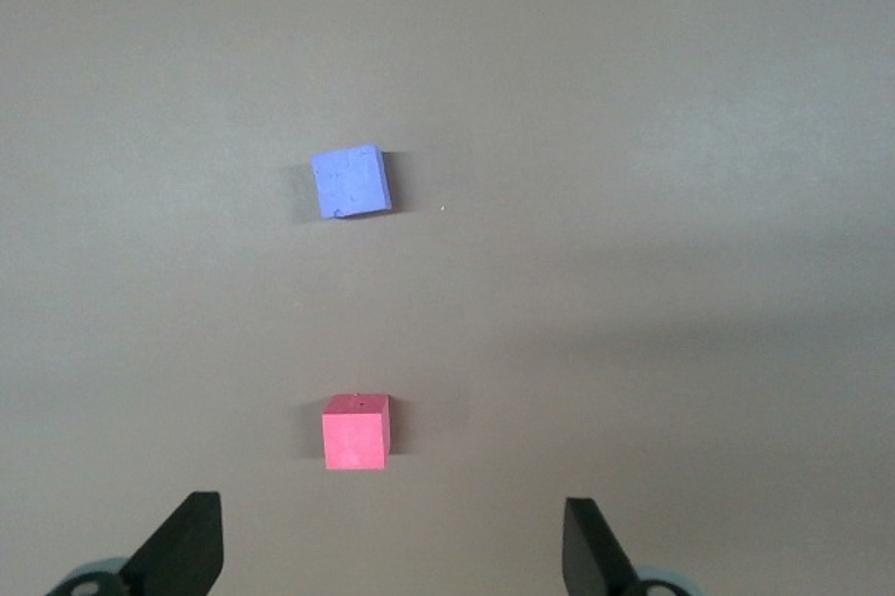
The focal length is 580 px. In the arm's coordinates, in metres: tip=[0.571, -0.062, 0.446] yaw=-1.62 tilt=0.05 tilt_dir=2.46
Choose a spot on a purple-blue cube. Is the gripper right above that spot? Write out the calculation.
Purple-blue cube: pixel (351, 177)
Where the gripper would land: (433, 315)
Offset right in the image ≈ -0.071 m
Offset up in the image ≈ 0.138 m
Image right, in the arm's axes = (cos(yaw), sin(yaw)) = (cos(-1.62), sin(-1.62)) = (-0.049, -0.999)
Image up, in the arm's axes = (-sin(yaw), cos(yaw)) = (0.999, -0.049)
Move = offset right × image right + offset up × image up = -0.071 × (-0.049, -0.999) + 0.138 × (0.999, -0.049) = (0.141, 0.064) m
Target = tip + move = (0.571, -0.062) + (0.141, 0.064) = (0.712, 0.002) m
Length of the move = √(0.141² + 0.064²) = 0.155 m
Lined up (within 0.02 m)? 0.155 ≥ 0.02, so no
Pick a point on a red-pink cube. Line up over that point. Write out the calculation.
Red-pink cube: pixel (354, 417)
Where the gripper would land: (433, 315)
Offset right in the image ≈ -0.079 m
Offset up in the image ≈ -0.093 m
Image right, in the arm's axes = (cos(yaw), sin(yaw)) = (cos(-1.62), sin(-1.62)) = (-0.049, -0.999)
Image up, in the arm's axes = (-sin(yaw), cos(yaw)) = (0.999, -0.049)
Move = offset right × image right + offset up × image up = -0.079 × (-0.049, -0.999) + (-0.093) × (0.999, -0.049) = (-0.089, 0.083) m
Target = tip + move = (0.571, -0.062) + (-0.089, 0.083) = (0.482, 0.021) m
Length of the move = √((-0.089)² + 0.083²) = 0.122 m
Lined up already (within 0.02 m)? 0.122 ≥ 0.02, so no
